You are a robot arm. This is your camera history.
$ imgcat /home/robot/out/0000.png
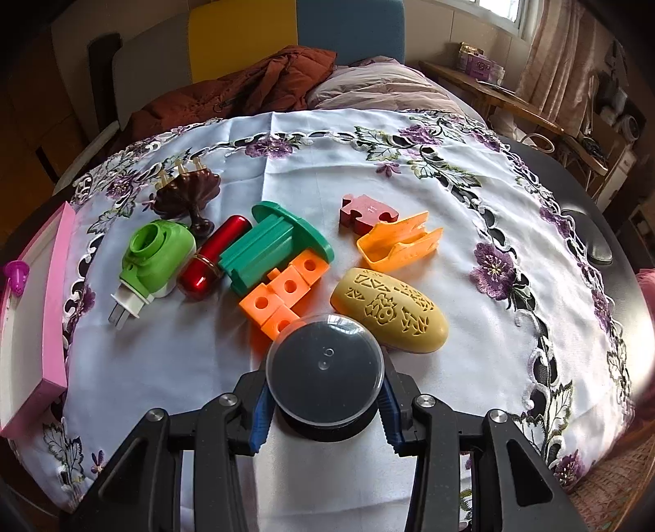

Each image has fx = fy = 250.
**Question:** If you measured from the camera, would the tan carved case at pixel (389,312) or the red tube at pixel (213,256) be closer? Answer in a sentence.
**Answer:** The tan carved case sits closer.

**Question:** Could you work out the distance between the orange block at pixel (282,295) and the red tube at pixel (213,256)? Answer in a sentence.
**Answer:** That's roughly 59 mm.

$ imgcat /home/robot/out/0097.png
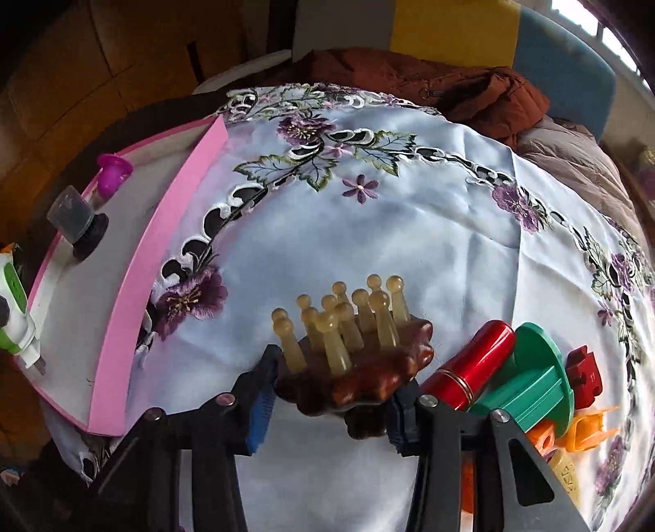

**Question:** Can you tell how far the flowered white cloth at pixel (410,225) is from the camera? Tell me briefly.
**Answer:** Around 163 mm.

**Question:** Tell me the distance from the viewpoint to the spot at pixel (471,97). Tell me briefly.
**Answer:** Estimated at 339 mm.

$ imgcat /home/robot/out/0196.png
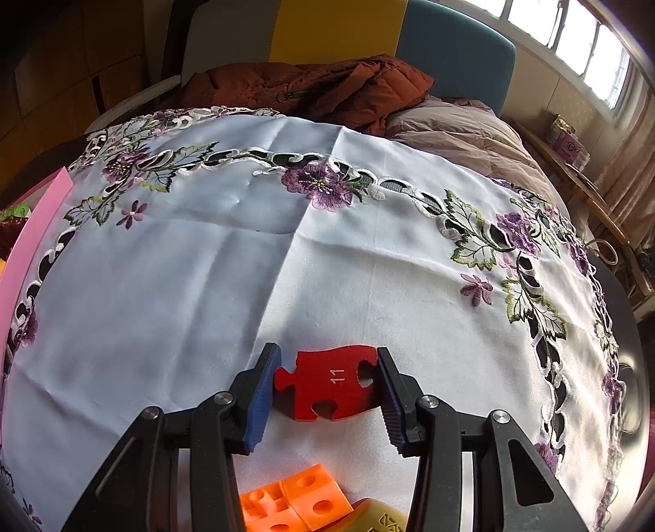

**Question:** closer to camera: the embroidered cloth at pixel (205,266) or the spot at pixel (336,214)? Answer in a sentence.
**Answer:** That would be the embroidered cloth at pixel (205,266).

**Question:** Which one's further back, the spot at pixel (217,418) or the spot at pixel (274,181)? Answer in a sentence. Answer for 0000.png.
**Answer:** That's the spot at pixel (274,181).

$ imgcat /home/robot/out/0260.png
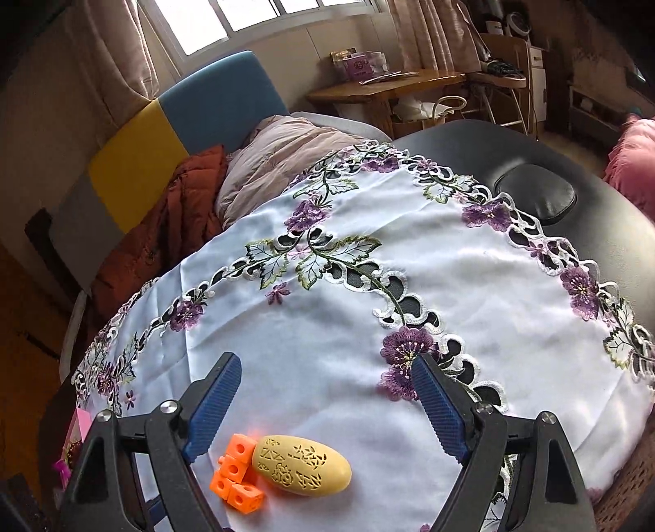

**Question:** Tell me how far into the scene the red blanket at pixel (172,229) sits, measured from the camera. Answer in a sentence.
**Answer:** It's about 532 mm away.

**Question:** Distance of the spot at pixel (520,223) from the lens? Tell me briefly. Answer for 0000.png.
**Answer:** Close to 215 mm.

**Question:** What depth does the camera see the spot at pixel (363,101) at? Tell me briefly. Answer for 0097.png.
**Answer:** Approximately 267 mm.

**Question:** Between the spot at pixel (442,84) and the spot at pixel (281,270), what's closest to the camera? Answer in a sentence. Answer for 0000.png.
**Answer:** It looks like the spot at pixel (281,270) is nearer.

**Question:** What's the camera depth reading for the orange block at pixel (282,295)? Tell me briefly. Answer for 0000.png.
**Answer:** 147 mm.

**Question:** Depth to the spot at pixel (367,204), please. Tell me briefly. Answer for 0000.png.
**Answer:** 201 mm or so.

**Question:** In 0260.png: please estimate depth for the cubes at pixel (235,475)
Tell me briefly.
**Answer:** 145 mm, roughly.

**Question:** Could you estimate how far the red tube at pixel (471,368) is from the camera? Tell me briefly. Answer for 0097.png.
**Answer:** 99 mm.

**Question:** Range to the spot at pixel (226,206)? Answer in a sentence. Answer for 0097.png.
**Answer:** That's 183 mm.

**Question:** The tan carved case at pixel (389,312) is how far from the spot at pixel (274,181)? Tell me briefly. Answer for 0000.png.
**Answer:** Close to 176 mm.

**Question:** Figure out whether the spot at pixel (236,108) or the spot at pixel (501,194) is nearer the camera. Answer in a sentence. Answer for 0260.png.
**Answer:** The spot at pixel (501,194) is closest.

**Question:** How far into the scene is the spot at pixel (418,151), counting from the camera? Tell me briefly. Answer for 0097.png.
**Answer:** Approximately 207 mm.

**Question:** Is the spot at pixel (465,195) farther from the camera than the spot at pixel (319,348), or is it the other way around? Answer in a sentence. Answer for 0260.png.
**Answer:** My answer is the spot at pixel (465,195).

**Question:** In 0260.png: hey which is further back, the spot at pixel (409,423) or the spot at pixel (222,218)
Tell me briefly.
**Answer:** Probably the spot at pixel (222,218).

